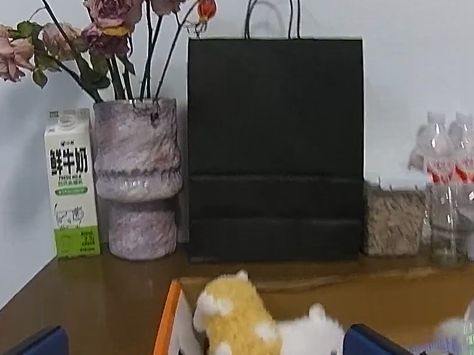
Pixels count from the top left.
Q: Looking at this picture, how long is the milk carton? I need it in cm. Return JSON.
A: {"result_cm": 23.4}
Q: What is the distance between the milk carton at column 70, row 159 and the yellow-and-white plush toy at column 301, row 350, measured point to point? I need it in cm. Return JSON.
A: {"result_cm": 46.4}
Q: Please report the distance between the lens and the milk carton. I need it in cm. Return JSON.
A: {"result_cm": 63.8}
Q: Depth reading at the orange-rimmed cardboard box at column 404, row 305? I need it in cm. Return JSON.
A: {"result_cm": 40.4}
